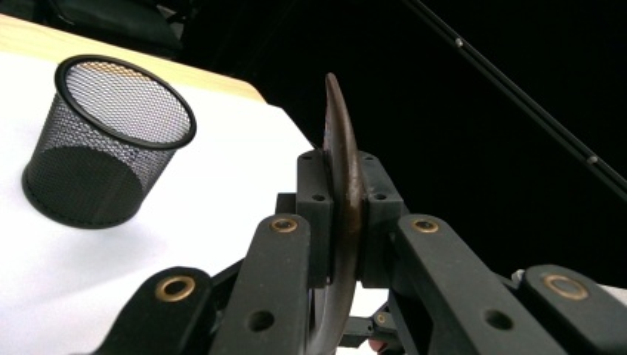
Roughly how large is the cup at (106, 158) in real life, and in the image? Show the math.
Real span ≈ 12.8 cm
Edges: (85, 227), (136, 66)
Span in pixels = √((136 - 85)² + (227 - 66)²) = 169 px
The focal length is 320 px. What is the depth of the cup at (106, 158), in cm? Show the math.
Depth = focal length × real span / span in pixels = 320 × 12.8 / 169 = 24.2 cm
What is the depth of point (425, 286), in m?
0.062
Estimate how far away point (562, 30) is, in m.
0.955
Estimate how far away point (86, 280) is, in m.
0.219
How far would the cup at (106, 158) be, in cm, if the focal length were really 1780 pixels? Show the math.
Depth = focal length × real span / span in pixels = 1780 × 12.8 / 169 = 134.8 cm
